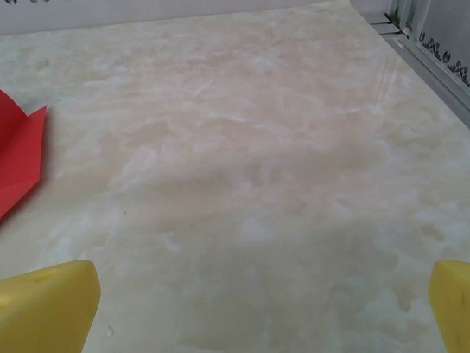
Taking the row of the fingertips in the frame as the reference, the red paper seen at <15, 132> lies above it.
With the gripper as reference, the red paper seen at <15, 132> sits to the left.
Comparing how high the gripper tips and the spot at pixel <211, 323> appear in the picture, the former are higher.
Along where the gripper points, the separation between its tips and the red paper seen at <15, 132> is 17.2cm.
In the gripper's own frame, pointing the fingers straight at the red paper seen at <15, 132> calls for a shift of 19.3cm left and 3.0cm down.
